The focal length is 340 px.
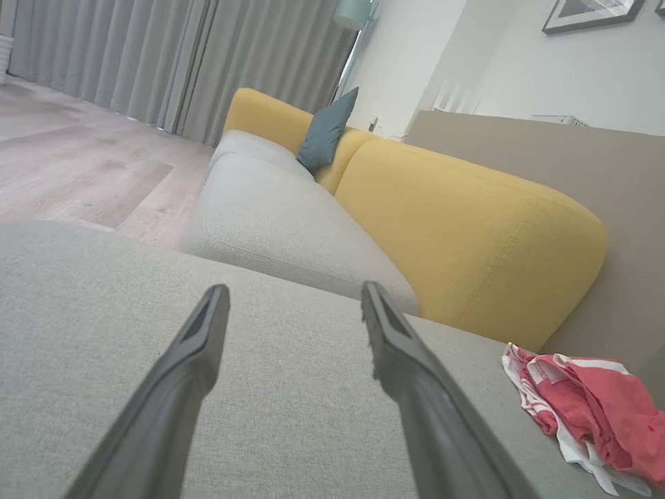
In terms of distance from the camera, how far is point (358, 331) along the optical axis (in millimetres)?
449

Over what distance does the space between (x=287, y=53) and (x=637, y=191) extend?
3364mm

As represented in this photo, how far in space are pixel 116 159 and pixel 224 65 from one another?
6.311 ft

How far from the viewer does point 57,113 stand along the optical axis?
224.3 centimetres

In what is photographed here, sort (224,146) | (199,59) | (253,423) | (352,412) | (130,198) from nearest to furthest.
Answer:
(253,423), (352,412), (130,198), (224,146), (199,59)

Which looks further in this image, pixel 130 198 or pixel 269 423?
pixel 130 198

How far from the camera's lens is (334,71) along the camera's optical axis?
11.840 ft

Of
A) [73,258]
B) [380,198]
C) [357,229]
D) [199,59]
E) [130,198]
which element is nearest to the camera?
[73,258]

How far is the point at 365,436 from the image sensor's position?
0.953ft

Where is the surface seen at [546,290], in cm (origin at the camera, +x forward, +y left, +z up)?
(81.0, -48.2, -9.4)

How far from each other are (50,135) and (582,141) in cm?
247.7

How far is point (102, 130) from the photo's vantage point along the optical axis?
232.1 centimetres

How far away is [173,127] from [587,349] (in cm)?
363.7

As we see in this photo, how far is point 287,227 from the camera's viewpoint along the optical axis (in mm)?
790

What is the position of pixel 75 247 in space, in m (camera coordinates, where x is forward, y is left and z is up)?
(0.371, 0.308, 0.004)

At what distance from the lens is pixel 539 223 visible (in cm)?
75.5

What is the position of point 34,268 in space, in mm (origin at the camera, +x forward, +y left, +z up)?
(305, 301, -18)

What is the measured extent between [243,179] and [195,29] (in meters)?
2.917

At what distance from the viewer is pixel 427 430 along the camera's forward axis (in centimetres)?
6.4

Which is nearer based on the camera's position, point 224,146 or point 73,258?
point 73,258

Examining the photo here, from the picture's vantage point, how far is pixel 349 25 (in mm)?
3090

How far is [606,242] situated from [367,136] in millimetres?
1272
